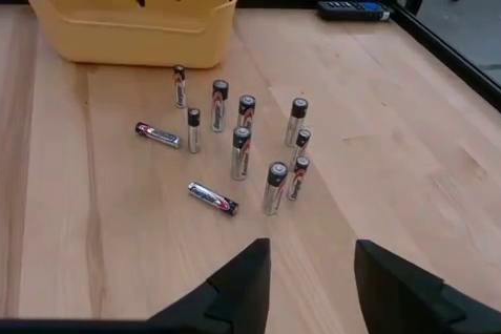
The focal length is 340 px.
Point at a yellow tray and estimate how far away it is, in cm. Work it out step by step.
Position in the image: (171, 32)
Opposite edges: (45, 34), (229, 34)
Apparent size = 229 - 45 = 184 px
True size: about 17.7 cm
Depth = focal length * true size / apparent size = 340 * 17.7 / 184 = 32.7 cm
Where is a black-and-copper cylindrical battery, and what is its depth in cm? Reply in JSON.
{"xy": [242, 132], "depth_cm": 26.1}
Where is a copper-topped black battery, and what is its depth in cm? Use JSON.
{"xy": [246, 101], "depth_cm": 29.0}
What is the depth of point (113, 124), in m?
0.312
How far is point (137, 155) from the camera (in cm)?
29.2
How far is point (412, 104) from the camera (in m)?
0.422
